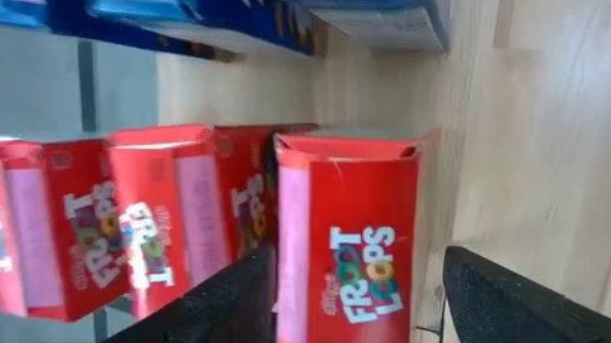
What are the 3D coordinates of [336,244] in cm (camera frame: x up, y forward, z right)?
(-2.0, 11.3, 0.9)

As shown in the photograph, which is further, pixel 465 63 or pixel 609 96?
pixel 609 96

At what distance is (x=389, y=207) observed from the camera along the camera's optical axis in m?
0.11

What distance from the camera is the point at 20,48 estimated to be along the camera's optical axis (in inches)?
65.92

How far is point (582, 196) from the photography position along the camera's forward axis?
32.1 centimetres

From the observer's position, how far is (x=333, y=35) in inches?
9.04

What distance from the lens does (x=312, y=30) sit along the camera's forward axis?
21.2 centimetres

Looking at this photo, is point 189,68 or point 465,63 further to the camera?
point 189,68

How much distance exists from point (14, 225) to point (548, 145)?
1.161 feet

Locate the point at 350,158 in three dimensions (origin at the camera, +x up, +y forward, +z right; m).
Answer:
(0.004, 0.112, 0.012)

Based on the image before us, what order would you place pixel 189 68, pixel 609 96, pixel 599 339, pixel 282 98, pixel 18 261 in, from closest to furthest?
pixel 599 339 → pixel 18 261 → pixel 282 98 → pixel 189 68 → pixel 609 96

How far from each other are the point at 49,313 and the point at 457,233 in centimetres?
31.2

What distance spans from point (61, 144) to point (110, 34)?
48mm

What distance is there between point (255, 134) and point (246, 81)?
0.11 m

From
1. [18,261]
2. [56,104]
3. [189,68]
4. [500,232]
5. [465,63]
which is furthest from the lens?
[56,104]

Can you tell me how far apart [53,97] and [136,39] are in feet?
5.74

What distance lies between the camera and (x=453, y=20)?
8.12 inches

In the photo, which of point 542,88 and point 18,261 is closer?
point 18,261

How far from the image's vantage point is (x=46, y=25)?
5.68 inches

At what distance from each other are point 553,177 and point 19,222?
35.6 centimetres

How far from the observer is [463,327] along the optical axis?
0.09 meters

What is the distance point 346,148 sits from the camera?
0.11 meters

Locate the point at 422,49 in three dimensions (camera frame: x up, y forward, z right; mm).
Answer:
(61, 204, 58)
